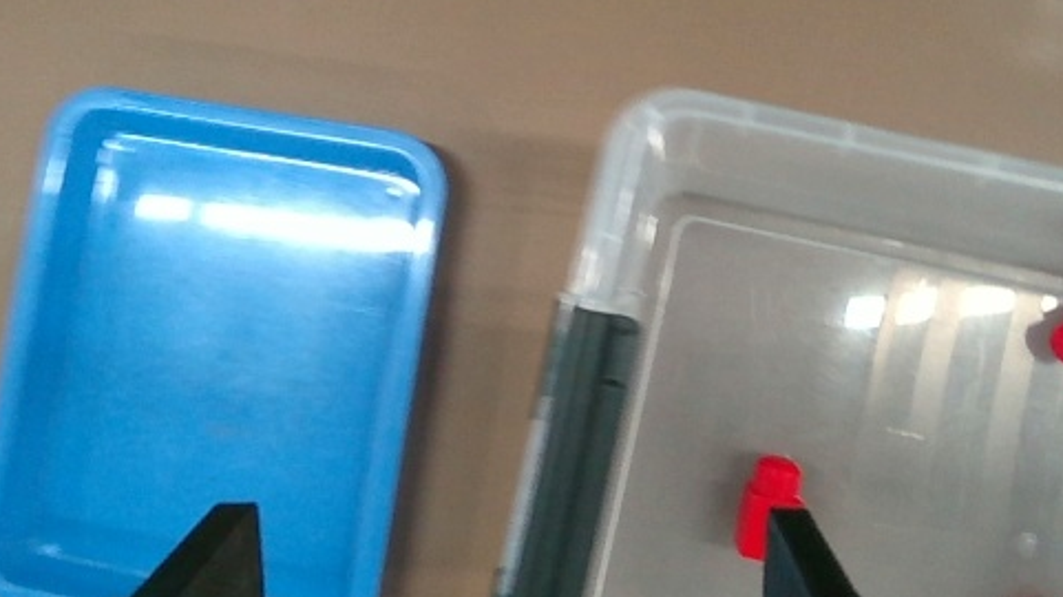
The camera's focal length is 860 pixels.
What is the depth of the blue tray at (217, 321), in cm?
55.1
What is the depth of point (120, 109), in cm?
53.6
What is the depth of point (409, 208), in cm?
54.8
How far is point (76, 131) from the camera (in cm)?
54.4
